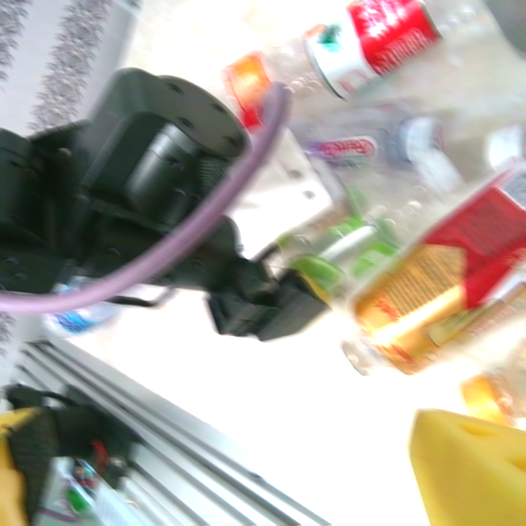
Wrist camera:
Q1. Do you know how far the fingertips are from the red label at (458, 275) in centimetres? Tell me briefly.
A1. The separation between the fingertips and the red label at (458, 275) measures 20.4 centimetres.

